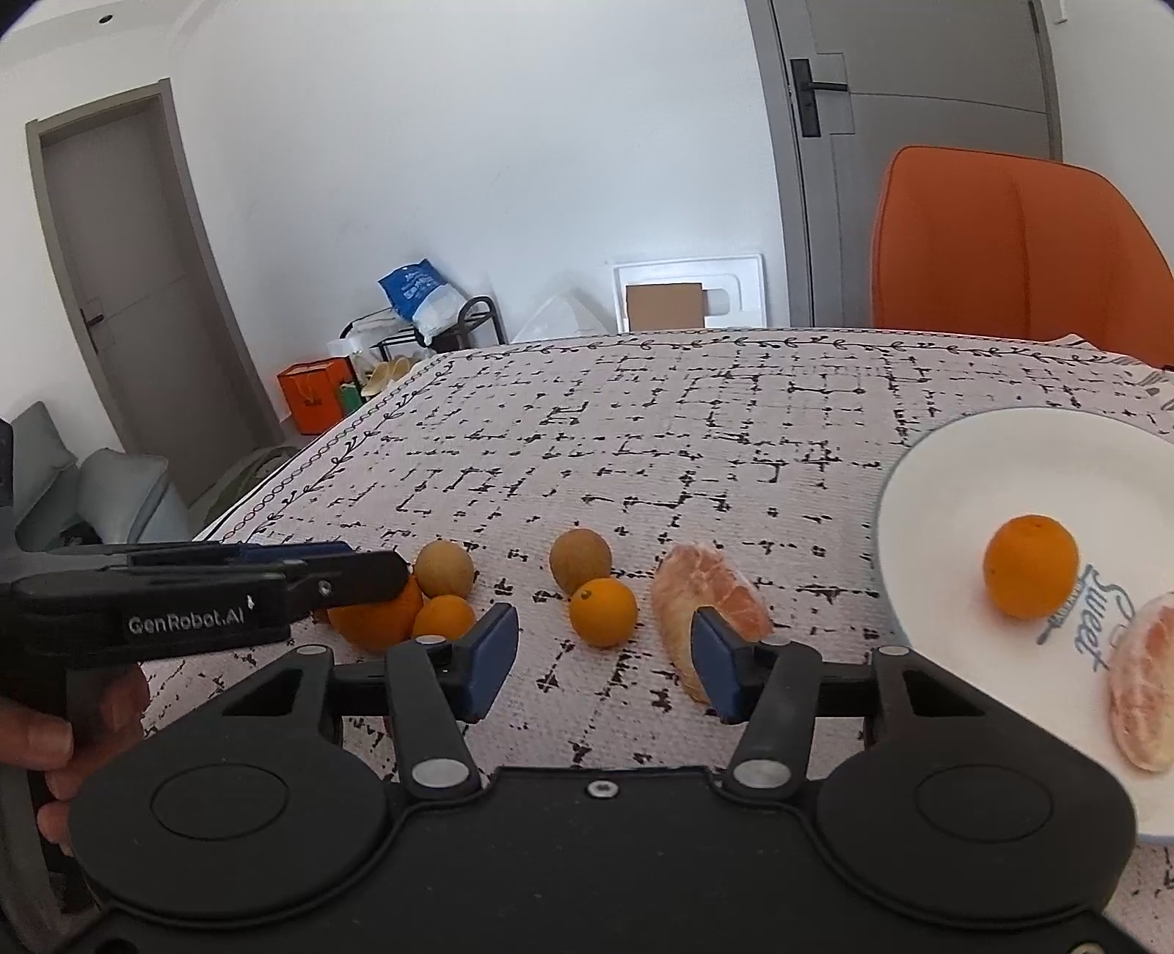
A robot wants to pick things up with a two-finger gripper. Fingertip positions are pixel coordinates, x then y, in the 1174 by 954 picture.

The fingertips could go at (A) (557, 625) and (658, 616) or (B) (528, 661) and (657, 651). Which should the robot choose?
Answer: A

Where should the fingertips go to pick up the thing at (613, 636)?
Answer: [[559, 638], [654, 608]]

